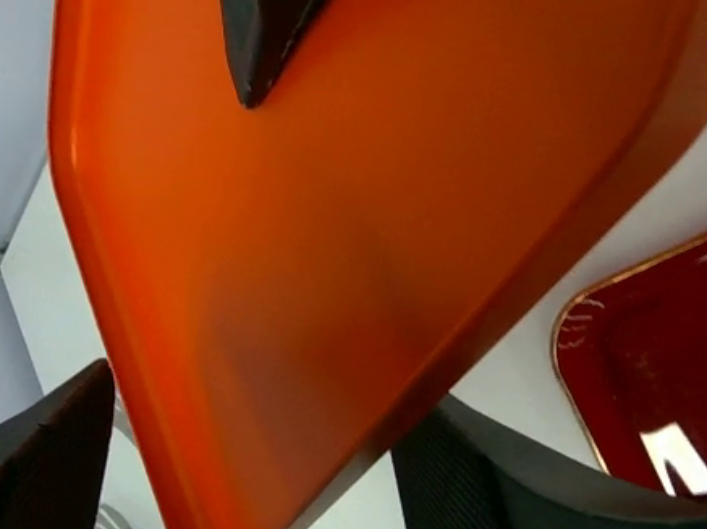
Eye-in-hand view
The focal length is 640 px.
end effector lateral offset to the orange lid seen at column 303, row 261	right by 1.1 centimetres
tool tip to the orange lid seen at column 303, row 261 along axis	0.5 centimetres
